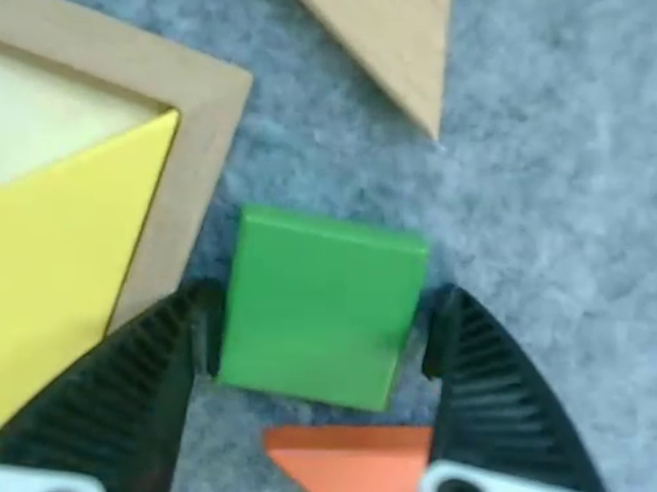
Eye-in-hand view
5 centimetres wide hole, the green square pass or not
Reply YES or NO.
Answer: YES
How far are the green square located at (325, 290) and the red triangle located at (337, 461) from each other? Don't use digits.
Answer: Four centimetres
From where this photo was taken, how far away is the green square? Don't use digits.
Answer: Eleven centimetres
